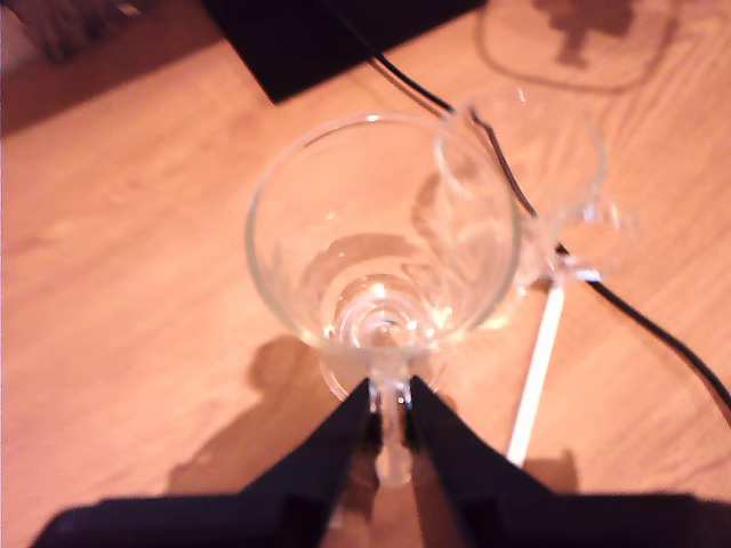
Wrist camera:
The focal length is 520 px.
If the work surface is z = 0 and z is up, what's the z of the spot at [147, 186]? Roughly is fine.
Around 0 cm.
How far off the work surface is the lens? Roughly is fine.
Around 26 cm.
